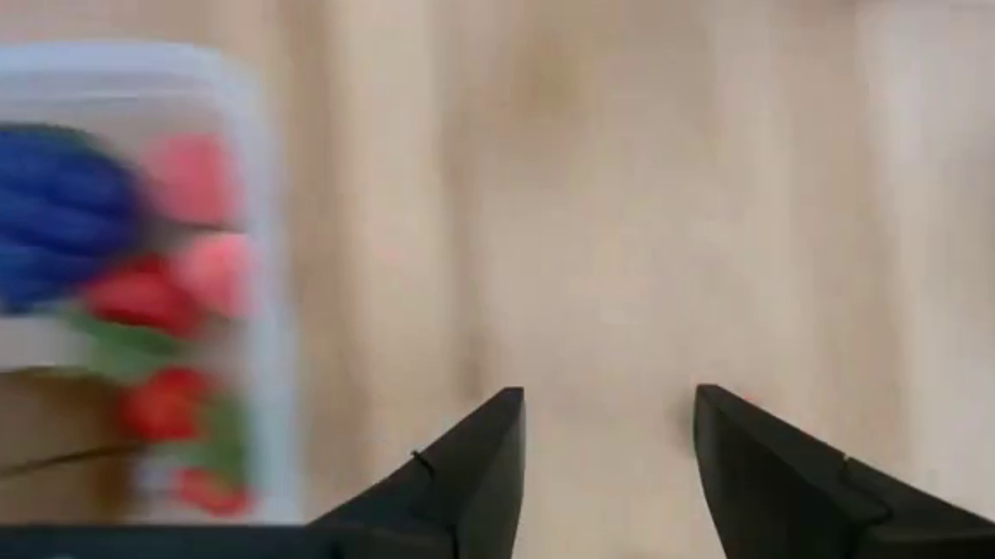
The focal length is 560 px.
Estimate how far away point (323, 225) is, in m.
0.223
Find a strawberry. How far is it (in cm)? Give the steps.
Location: (135, 295)
Opposite edges: (136, 325), (153, 255)
Apparent span = sqrt((153 - 136)^2 + (325 - 255)^2) = 72 px
True span ≈ 2.5 cm
Distance = focal length * true span / apparent span = 560 * 2.5 / 72 = 19.4 cm
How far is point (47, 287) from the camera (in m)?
0.177
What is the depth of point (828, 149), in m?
0.252
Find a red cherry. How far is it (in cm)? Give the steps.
Location: (162, 404)
Opposite edges: (166, 370), (166, 440)
Apparent span = 440 - 370 = 70 px
True span ≈ 2.4 cm
Distance = focal length * true span / apparent span = 560 * 2.4 / 70 = 19.2 cm
